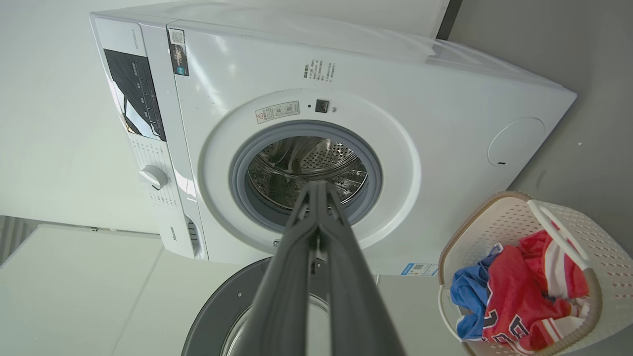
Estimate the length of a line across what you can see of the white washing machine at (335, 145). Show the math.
Physical size ≈ 80.9 cm
Opposite edges: (122, 122), (522, 167)
Apparent size = √((522 - 122)² + (167 - 122)²) = 403 px
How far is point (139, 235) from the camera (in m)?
1.37
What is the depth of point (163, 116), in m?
0.43
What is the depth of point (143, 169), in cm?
50.6
